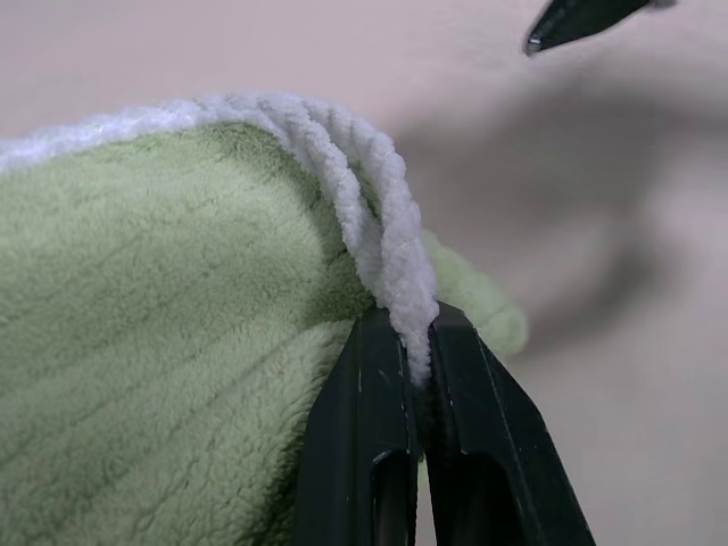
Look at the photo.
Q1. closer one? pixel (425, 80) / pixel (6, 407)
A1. pixel (6, 407)

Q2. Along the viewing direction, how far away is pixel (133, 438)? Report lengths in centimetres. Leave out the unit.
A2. 7.7

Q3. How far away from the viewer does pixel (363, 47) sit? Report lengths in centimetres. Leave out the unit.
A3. 23.0

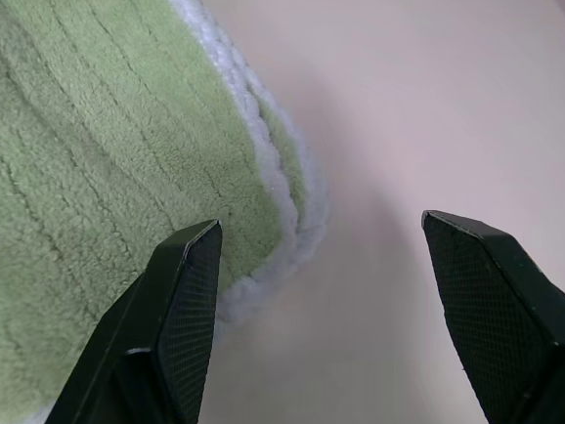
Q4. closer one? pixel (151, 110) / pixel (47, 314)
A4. pixel (47, 314)

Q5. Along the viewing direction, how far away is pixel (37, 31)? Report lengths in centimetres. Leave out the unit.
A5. 10.9

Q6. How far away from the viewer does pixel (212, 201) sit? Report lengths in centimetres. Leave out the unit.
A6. 11.1

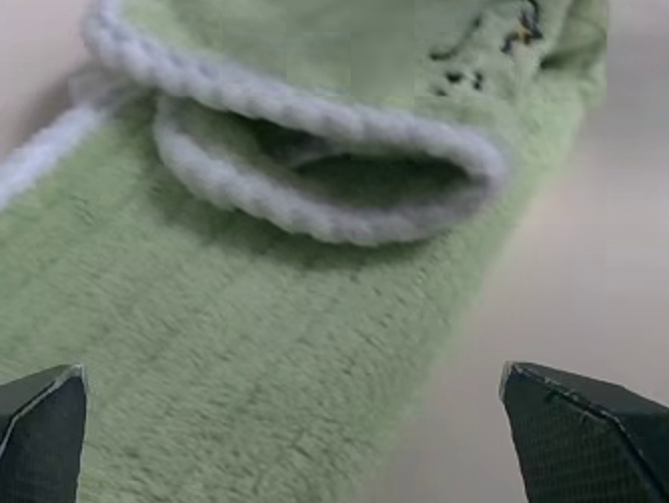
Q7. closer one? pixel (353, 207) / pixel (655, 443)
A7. pixel (655, 443)

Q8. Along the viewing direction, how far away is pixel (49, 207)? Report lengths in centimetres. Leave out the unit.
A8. 19.5

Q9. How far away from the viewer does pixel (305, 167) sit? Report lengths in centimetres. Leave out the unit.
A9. 20.2

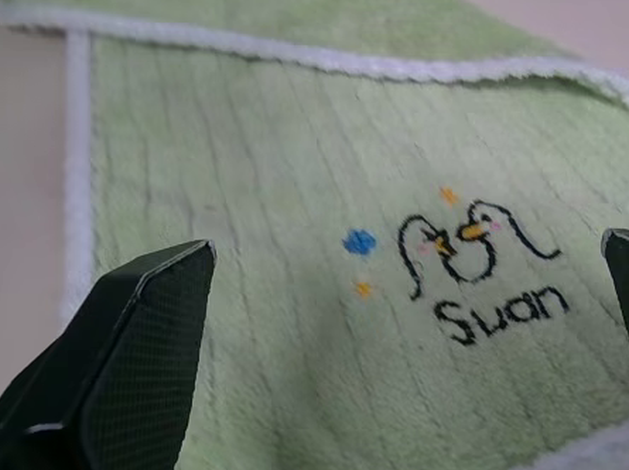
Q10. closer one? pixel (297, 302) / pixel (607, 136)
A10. pixel (297, 302)

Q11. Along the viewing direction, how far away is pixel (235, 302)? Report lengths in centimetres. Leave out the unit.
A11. 15.7

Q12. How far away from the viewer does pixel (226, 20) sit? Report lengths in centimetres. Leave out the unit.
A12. 25.6

